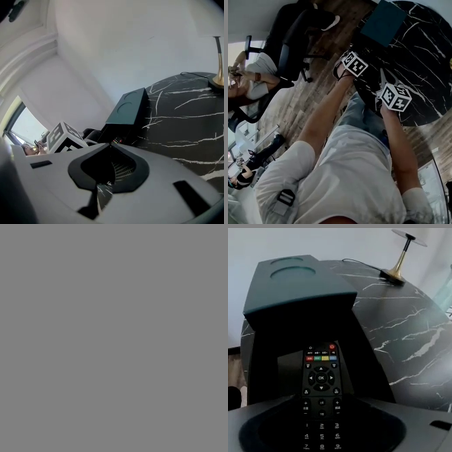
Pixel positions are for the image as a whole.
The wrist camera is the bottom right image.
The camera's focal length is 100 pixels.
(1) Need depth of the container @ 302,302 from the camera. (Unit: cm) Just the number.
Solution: 11.0
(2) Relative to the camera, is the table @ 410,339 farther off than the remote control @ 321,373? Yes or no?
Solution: yes
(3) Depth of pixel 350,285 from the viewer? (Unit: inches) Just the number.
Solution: 5.9
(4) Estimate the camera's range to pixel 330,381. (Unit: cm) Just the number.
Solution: 10.2
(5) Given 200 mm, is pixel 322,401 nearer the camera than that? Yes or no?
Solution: yes
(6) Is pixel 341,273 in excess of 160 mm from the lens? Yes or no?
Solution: yes
